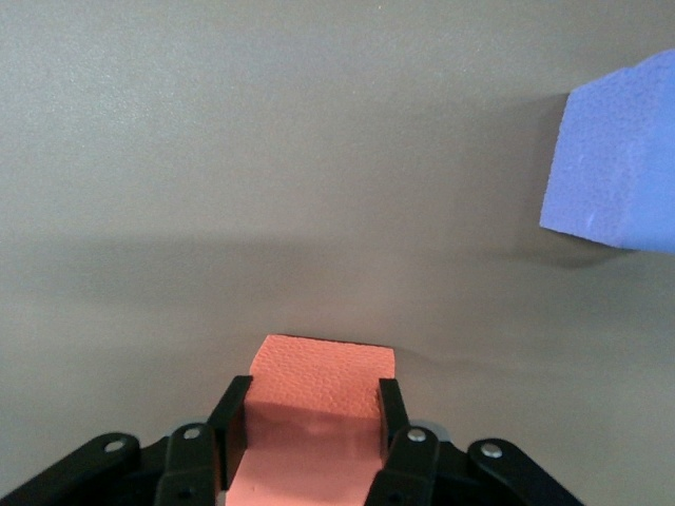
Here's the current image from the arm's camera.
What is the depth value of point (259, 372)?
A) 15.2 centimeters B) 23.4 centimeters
A)
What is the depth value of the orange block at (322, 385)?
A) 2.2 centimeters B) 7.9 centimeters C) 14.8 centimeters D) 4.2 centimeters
C)
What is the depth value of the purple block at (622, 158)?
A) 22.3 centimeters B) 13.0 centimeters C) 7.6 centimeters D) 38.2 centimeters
B)
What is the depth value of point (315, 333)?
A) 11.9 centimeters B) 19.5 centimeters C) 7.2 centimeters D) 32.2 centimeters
B)
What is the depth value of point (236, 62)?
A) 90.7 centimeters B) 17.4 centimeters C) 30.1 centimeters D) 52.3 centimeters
B)
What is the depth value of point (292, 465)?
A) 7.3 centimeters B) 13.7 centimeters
B)
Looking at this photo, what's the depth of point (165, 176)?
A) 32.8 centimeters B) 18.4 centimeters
B)
